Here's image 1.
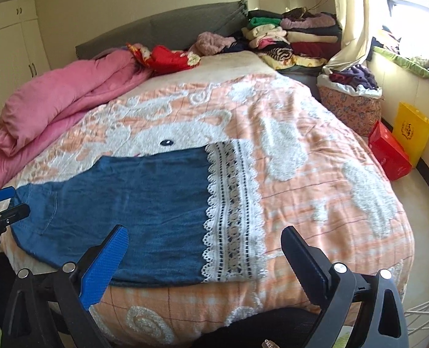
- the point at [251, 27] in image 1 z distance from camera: 136.4 cm
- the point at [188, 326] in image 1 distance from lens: 16.4 cm
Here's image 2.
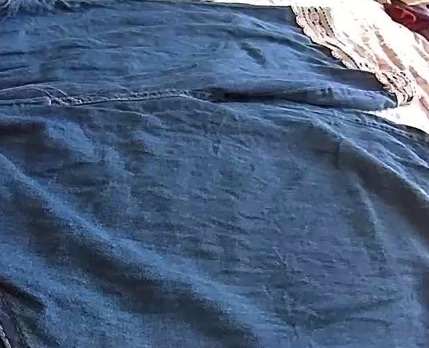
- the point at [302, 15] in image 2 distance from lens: 51.2 cm
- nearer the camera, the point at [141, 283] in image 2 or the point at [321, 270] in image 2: The point at [141, 283] in image 2
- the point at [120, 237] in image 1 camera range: 9.7 cm
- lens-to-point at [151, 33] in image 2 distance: 34.7 cm
